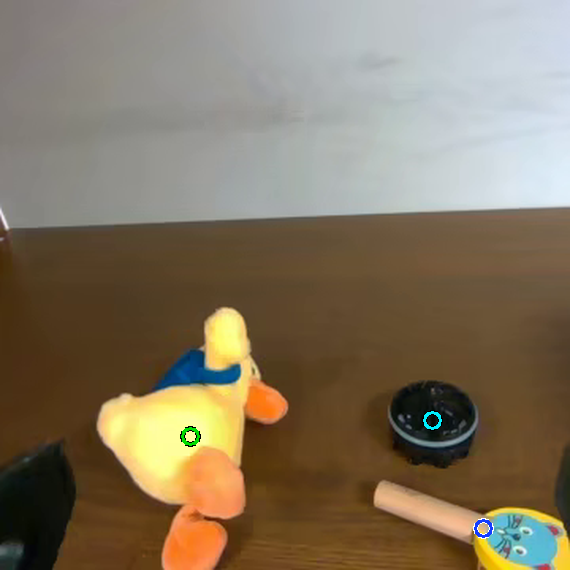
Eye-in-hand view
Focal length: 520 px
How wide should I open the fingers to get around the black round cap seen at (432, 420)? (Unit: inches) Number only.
2.0
